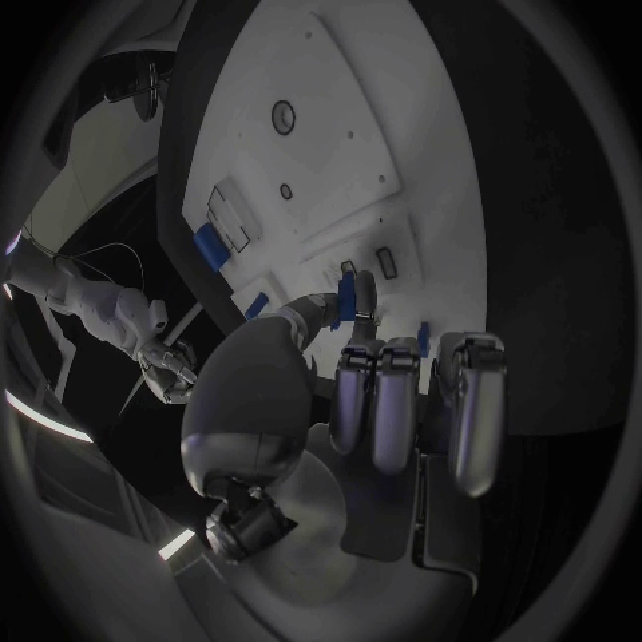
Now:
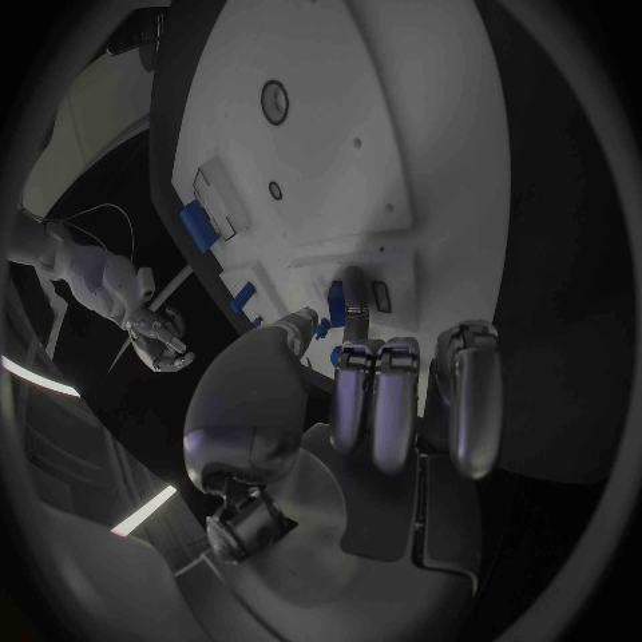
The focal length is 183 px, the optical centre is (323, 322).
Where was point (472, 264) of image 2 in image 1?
[456, 208]
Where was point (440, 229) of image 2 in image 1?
[424, 187]
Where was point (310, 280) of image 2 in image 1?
[321, 269]
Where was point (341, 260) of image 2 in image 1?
[347, 239]
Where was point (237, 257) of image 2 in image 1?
[247, 274]
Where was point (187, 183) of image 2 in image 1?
[199, 209]
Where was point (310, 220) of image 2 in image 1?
[318, 209]
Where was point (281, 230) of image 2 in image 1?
[292, 227]
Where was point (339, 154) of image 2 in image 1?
[337, 147]
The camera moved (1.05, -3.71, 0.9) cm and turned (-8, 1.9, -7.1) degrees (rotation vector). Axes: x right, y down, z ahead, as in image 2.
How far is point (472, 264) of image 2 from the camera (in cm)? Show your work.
Same point in image 1: (456, 208)
Lens distortion: too large to triangulate
Estimated depth ≈ 8.0 cm
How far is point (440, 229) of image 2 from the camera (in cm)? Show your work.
Same point in image 1: (424, 187)
Lens distortion: too large to triangulate
Estimated depth ≈ 8.1 cm
